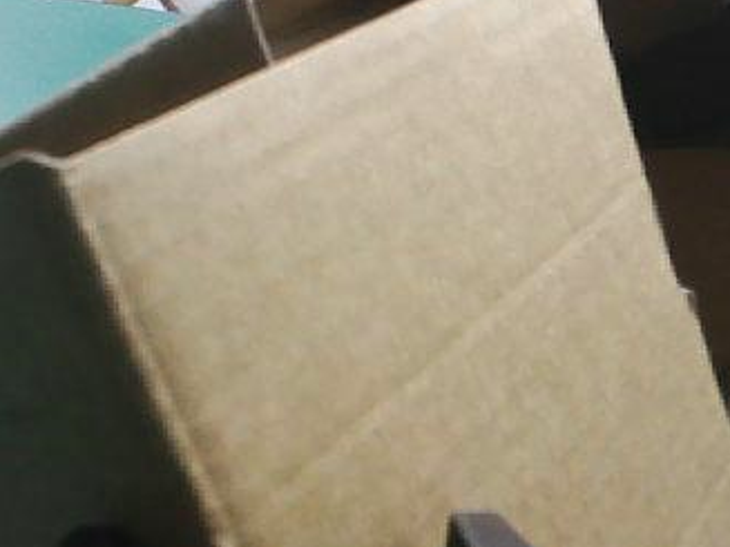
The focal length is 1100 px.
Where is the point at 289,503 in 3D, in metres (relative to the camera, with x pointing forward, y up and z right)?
(0.109, -0.023, -0.008)

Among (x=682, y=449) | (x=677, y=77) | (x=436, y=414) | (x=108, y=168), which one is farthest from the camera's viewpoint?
(x=677, y=77)

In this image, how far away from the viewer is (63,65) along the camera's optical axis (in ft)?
2.427

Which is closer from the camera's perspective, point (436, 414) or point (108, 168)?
point (108, 168)

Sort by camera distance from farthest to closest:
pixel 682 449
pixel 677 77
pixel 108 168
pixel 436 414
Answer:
pixel 677 77 → pixel 682 449 → pixel 436 414 → pixel 108 168

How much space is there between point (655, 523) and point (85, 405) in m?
0.104

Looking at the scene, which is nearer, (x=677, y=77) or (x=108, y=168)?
(x=108, y=168)

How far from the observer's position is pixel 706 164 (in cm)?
38.5

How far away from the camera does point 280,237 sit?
115mm

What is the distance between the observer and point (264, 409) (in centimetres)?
10.9

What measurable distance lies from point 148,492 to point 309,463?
17 millimetres

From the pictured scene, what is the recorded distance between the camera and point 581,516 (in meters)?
0.156

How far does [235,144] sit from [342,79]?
22mm

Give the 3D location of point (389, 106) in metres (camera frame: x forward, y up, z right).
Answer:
(0.136, 0.020, 0.003)

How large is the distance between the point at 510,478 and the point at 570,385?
23mm

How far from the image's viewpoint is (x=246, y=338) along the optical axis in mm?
108

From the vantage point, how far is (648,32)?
364 millimetres

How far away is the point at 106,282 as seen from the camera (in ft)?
0.315

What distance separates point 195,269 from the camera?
10.4 centimetres

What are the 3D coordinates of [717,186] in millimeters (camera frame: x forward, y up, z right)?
(388, 29, 118)

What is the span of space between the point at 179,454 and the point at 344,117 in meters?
0.047

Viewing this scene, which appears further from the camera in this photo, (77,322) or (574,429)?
(574,429)
